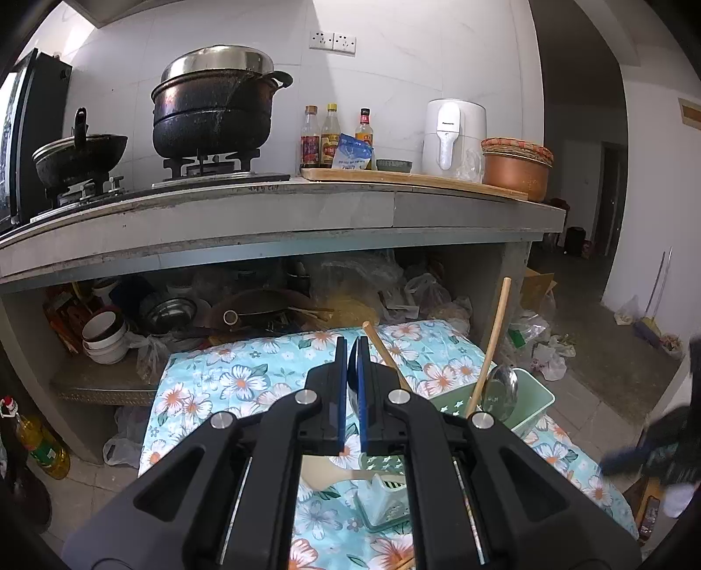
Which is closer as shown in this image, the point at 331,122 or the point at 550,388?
the point at 331,122

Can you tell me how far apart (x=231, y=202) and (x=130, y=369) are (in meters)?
0.550

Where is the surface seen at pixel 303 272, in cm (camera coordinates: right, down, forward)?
(-15.5, -2.3, 84.9)

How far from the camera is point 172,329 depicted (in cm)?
51.6

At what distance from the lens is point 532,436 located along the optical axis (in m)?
0.263

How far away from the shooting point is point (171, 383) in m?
0.344

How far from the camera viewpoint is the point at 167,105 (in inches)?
13.00

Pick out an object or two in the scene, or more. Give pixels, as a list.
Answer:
- dark utensil (352, 386)

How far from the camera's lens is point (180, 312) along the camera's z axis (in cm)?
61.1

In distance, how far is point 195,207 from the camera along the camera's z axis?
0.301 m

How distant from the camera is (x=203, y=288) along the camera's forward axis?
2.293 ft

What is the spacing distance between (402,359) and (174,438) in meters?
0.362

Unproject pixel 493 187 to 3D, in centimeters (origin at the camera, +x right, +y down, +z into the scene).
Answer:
(26.6, -17.3, 43.7)

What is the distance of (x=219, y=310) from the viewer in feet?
2.047

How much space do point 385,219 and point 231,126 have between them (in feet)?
1.074

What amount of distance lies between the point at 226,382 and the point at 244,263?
0.474 m

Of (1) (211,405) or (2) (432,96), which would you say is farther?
(2) (432,96)

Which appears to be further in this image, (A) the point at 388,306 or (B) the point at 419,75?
(B) the point at 419,75
